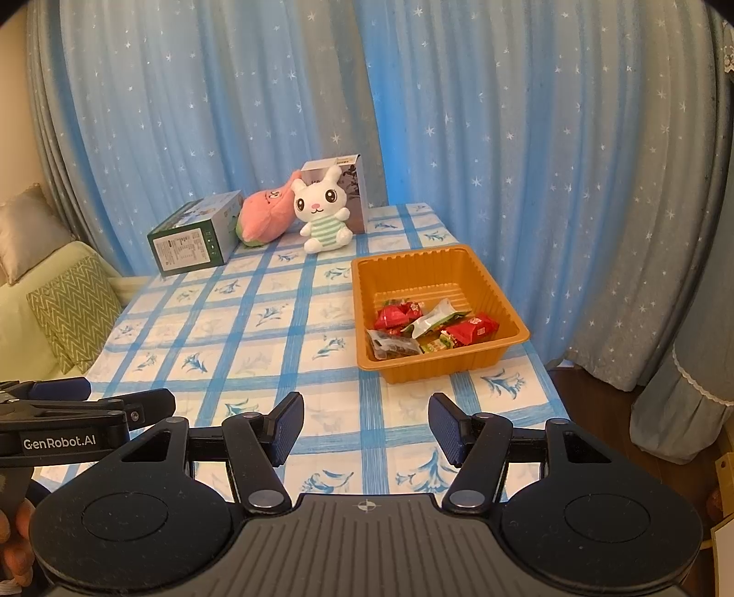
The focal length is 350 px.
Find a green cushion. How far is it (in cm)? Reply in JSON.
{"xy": [75, 306], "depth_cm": 101.7}
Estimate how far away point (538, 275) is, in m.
1.038
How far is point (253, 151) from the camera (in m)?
0.953
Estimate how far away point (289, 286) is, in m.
0.667
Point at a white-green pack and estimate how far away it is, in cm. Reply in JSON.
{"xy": [436, 317], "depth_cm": 50.1}
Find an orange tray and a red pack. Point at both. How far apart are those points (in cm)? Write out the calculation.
Orange tray: pixel (502, 301), depth ≈ 44.8 cm
Red pack: pixel (473, 331), depth ≈ 44.2 cm
Difference in the image plane ≈ 6.1 cm
Depth difference = 44.8 − 44.2 = 0.6 cm
Straight-line distance = √(difference in the image plane² + depth difference²) = √(6.1² + 0.6²) = 6.1 cm
